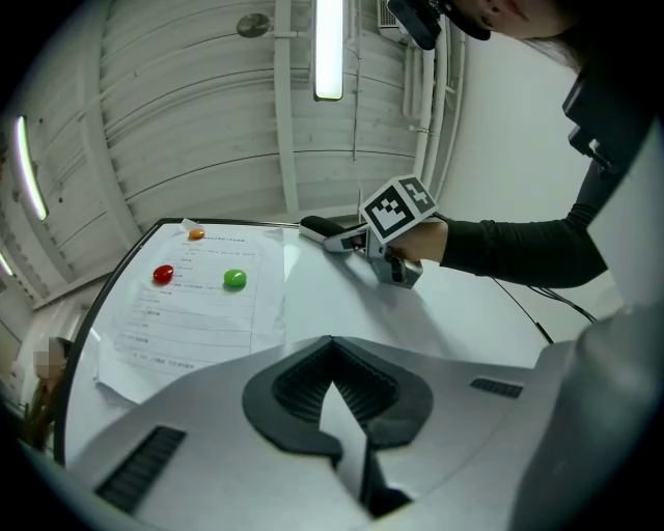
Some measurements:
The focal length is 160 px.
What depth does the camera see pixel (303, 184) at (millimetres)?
1367 millimetres
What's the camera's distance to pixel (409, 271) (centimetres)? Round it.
25 centimetres
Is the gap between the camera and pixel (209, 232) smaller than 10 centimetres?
no
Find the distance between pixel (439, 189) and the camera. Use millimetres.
1445 millimetres
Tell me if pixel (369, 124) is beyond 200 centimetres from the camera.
no
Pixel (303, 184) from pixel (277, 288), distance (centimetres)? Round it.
142 centimetres
